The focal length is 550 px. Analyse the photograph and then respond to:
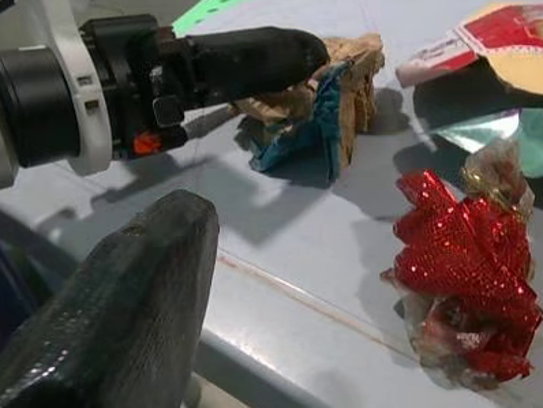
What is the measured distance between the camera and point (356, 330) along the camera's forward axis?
0.639ft

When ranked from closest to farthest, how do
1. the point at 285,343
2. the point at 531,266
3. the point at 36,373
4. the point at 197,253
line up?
the point at 36,373
the point at 197,253
the point at 531,266
the point at 285,343

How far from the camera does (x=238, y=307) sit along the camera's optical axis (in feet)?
0.705

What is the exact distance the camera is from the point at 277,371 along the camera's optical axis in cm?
19.1

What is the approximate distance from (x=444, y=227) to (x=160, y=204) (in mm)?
108

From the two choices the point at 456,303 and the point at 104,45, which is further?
the point at 104,45

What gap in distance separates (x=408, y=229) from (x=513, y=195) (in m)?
0.037

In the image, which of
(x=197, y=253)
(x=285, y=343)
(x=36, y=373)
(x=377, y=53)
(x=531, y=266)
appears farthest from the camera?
(x=377, y=53)

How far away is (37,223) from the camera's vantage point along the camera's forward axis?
10.83 inches

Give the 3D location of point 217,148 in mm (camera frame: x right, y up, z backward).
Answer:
(-28, 30, -298)

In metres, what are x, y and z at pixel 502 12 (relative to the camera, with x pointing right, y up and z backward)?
(0.130, 0.108, -0.296)

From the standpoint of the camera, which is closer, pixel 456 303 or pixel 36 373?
pixel 36 373

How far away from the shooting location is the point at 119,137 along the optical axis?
236mm

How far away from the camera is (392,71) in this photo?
32.4cm

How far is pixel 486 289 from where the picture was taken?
0.512ft

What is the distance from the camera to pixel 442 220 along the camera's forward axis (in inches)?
6.89

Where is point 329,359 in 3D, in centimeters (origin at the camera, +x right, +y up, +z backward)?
(2.0, -5.3, -18.9)

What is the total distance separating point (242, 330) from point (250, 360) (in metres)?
0.013

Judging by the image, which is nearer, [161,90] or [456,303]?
[456,303]

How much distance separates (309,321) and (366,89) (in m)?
0.125

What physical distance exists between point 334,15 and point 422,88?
141 millimetres

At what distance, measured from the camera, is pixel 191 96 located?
0.236 metres

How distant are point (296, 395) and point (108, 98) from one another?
133mm
